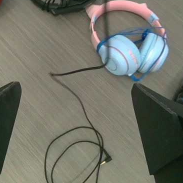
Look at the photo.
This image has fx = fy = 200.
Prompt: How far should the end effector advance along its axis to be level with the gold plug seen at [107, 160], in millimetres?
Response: Close to 18 millimetres.

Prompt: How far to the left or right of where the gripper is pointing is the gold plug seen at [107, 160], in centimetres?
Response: Estimate: 5.9 centimetres right.

